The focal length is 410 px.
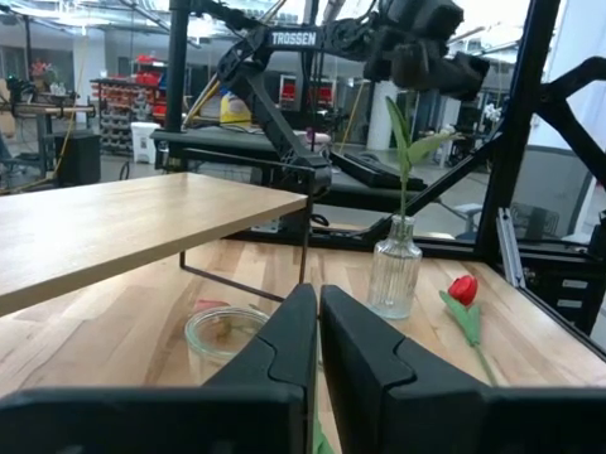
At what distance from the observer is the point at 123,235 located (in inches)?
12.05

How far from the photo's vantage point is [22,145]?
139.22 inches

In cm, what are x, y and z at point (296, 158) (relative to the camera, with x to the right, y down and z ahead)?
(-1.3, -11.9, 71.4)

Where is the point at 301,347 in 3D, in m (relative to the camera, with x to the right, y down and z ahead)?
(0.000, 0.021, 0.070)

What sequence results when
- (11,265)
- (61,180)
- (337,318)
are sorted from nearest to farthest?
(337,318)
(11,265)
(61,180)

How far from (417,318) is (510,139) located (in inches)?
15.19

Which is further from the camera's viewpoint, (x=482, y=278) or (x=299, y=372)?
(x=482, y=278)

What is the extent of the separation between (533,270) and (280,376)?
2.786ft

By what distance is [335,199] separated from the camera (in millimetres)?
898

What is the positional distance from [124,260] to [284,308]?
0.22 meters

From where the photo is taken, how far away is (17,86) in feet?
11.00

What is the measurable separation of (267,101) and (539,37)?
0.46 metres

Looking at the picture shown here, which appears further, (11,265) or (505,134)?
(505,134)

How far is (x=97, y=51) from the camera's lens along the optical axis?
388.9 centimetres

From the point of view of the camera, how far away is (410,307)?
0.54 meters

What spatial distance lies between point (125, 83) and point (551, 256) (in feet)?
13.35

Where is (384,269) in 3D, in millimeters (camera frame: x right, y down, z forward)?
(103, 54, 529)

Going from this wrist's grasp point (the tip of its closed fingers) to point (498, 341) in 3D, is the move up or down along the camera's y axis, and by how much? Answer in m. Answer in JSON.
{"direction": "down", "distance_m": 0.123}

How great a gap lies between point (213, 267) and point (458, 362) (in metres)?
0.37

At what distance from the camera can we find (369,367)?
6.5 cm

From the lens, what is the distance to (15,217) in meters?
0.32

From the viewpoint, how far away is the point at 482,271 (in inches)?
29.54

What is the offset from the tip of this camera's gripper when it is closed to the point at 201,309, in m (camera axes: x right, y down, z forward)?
(-0.132, 0.084, 0.397)

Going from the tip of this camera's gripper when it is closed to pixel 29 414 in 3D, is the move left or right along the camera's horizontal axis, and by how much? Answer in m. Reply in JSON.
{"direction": "left", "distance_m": 0.028}

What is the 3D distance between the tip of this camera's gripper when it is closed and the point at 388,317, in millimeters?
452

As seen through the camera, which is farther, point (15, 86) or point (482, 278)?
point (15, 86)

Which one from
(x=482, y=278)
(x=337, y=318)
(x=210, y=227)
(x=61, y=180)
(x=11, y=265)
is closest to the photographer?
(x=337, y=318)
